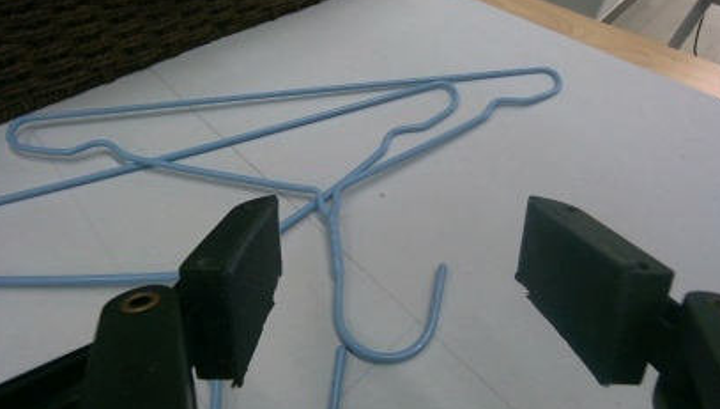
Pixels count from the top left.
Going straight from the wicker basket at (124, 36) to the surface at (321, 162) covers 19cm.
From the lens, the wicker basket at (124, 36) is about 29cm away.
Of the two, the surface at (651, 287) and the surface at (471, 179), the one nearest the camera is the surface at (651, 287).
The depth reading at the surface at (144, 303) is 7cm.
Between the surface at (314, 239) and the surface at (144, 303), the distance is 14cm.
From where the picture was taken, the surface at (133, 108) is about 28cm away.
